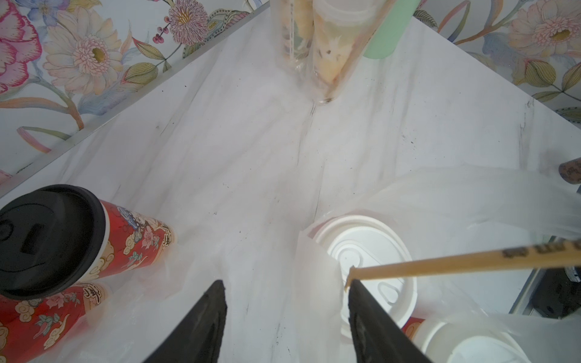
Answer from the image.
i need the depth for the mint-green cup at pixel (390, 32)
Give it in mm. Just the number.
Answer:
386
Can you tell how much farther the camera is from the spot at pixel (476, 29) than from the spot at pixel (362, 338) (mm)? Just the number.
Answer:
385
Estimate depth: the spot at pixel (449, 199). Give it in mm. Just the number.
Answer:
357
